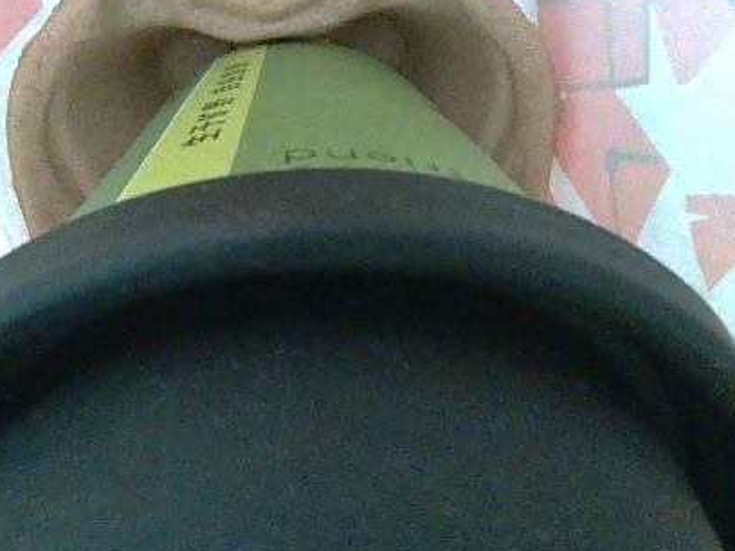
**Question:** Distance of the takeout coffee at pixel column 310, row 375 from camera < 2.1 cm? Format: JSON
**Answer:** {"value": false}

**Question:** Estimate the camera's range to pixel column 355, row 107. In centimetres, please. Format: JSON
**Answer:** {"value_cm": 8.9}

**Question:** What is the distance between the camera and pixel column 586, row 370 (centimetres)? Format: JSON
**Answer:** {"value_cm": 6.3}

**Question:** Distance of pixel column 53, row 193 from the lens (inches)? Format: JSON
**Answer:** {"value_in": 6.0}

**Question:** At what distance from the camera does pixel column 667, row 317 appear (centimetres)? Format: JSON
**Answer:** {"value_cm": 5.9}

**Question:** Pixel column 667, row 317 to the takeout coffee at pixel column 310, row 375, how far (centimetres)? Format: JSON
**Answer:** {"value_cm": 2.9}

